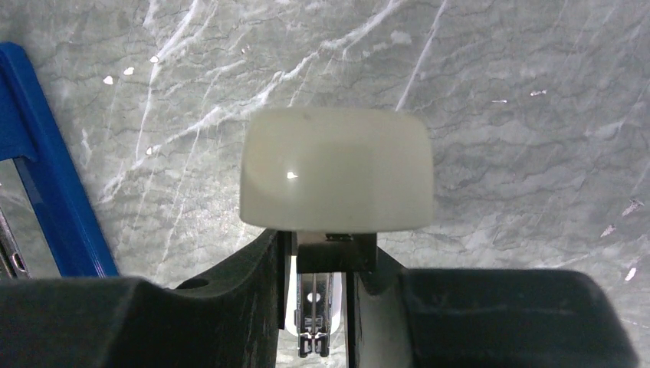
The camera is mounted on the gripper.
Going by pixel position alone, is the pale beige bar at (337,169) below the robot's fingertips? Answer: No.
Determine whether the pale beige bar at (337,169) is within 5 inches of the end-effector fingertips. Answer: Yes.
